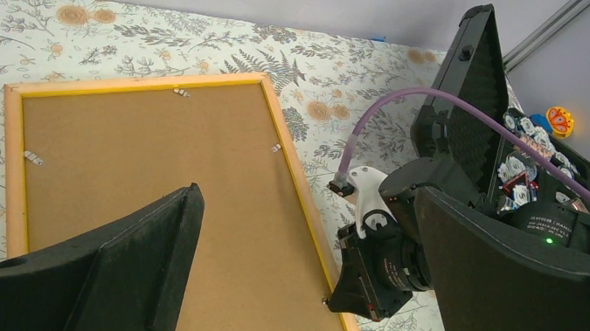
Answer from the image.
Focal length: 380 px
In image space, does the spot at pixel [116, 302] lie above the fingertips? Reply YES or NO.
NO.
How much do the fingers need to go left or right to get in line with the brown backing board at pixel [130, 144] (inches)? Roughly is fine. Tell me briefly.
Just about 9 in left.
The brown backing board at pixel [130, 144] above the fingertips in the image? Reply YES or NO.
YES.
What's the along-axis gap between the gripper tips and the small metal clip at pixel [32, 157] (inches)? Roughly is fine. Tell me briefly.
Around 7 in forward.
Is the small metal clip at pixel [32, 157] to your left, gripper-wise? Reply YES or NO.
YES
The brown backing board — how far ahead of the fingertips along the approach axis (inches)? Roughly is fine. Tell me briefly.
9 in forward.
